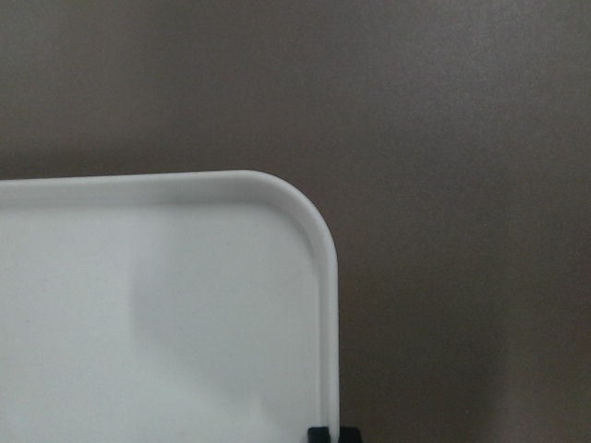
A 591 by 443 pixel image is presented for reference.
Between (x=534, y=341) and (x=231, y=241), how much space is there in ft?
0.462

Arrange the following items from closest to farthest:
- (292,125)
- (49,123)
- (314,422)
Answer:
(314,422)
(292,125)
(49,123)

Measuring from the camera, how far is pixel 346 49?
20.7cm

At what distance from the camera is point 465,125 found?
0.196 metres

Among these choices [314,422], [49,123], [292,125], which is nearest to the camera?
[314,422]

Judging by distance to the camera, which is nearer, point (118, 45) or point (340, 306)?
point (340, 306)

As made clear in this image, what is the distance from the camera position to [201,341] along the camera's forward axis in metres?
0.193

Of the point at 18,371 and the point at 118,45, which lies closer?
the point at 18,371

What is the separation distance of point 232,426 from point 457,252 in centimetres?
12.8

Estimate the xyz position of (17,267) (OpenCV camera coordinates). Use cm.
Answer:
(-13.4, 2.3, 20.4)

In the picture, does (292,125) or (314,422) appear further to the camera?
(292,125)

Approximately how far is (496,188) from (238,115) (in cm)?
12.7

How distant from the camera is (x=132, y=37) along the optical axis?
22.7 cm

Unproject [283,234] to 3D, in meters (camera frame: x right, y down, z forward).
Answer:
(-0.006, 0.007, 0.197)

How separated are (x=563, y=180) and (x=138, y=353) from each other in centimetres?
20.6

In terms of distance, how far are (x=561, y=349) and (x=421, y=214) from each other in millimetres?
83

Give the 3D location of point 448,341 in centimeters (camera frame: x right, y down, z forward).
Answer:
(6.8, 5.4, 19.1)

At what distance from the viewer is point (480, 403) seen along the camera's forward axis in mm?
187

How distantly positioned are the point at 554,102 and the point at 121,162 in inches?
8.27

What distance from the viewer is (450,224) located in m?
0.194

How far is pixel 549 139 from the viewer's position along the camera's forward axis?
0.623ft

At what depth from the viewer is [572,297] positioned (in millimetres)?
184

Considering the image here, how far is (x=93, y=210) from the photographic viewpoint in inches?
8.13
